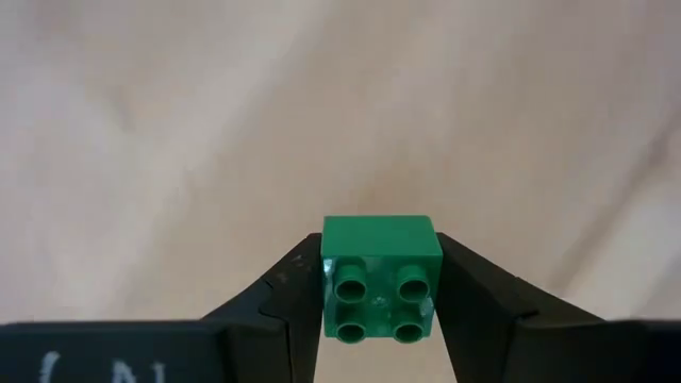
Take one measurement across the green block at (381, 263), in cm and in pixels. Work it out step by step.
True size ≈ 3.5 cm
Edges: (381, 216), (381, 336)
Size in pixels = 336 - 216 = 120 px
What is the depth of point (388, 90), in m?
0.18
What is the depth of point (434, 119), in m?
0.18
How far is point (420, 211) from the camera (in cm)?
18.1
